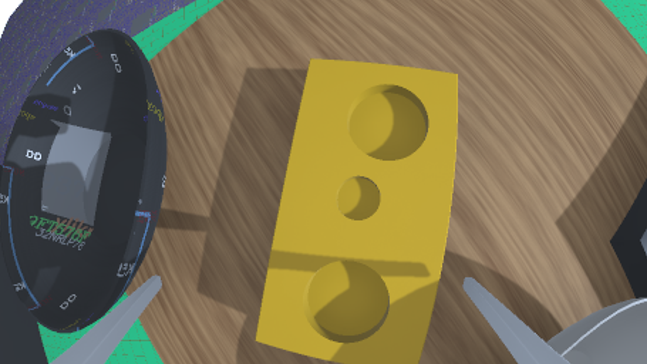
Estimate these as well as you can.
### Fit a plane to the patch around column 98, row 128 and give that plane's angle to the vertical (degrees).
52 degrees

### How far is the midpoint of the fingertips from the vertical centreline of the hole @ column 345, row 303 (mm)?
12 mm

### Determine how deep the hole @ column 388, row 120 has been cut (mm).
8 mm

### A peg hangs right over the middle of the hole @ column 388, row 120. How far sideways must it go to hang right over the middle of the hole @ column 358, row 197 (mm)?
35 mm

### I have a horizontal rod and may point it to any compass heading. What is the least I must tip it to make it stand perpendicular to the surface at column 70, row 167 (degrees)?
51 degrees

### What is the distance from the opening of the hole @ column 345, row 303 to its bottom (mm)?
9 mm

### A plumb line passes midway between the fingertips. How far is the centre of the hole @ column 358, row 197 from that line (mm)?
36 mm

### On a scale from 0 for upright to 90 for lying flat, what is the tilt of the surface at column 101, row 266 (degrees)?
50 degrees

